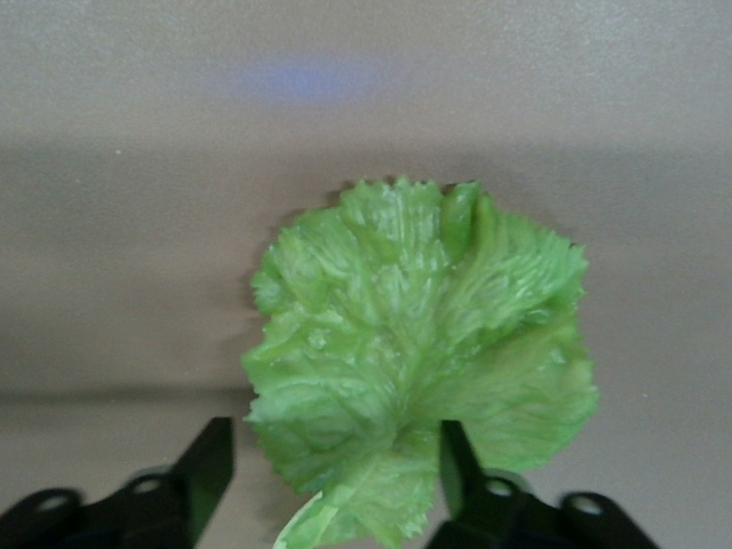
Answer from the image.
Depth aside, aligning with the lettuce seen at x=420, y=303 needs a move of 3 centimeters to the right and 5 centimeters up.
